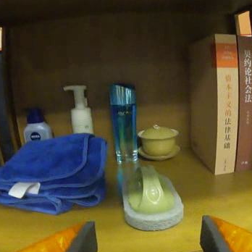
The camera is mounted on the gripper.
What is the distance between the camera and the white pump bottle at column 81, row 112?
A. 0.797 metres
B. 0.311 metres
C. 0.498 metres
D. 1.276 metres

C. 0.498 metres

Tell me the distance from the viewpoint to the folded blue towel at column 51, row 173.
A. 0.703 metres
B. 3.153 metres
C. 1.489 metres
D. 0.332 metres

D. 0.332 metres

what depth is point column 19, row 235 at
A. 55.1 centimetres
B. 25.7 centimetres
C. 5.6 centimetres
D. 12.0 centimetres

B. 25.7 centimetres

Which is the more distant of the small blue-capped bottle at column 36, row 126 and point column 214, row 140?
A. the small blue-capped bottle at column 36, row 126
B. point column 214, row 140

A. the small blue-capped bottle at column 36, row 126

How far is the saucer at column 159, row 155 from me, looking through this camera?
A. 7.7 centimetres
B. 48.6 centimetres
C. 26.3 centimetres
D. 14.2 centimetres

B. 48.6 centimetres

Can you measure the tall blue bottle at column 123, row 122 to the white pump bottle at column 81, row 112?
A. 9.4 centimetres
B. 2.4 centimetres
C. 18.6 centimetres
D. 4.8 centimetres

A. 9.4 centimetres

